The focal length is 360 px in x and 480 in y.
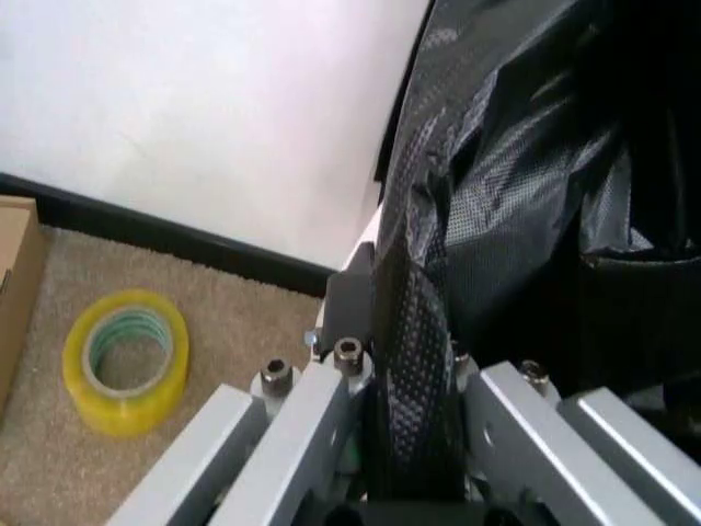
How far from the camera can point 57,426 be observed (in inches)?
14.72

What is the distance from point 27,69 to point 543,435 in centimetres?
52.0

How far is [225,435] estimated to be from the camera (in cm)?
7.3

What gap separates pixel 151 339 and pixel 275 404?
1.391 ft

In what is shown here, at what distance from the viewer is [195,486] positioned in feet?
0.212

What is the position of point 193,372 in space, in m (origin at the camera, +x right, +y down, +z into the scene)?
(-0.196, 0.103, 0.451)

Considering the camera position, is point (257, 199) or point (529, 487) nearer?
point (529, 487)

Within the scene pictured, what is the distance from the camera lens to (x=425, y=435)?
3.31 inches

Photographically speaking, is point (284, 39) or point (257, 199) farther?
point (257, 199)

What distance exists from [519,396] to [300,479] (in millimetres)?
49

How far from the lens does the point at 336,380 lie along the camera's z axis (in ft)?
0.270

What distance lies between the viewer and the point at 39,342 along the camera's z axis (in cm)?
40.5

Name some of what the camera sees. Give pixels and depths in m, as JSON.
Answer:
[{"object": "yellow tape roll", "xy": [126, 359], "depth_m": 0.425}, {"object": "bag", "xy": [408, 351], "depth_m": 0.086}]

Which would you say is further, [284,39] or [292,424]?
[284,39]

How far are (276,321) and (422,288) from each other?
1.504 feet

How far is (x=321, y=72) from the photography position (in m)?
0.379

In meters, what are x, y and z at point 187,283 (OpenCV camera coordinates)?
(-0.227, 0.020, 0.505)

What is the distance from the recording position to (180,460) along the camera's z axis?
0.068 metres
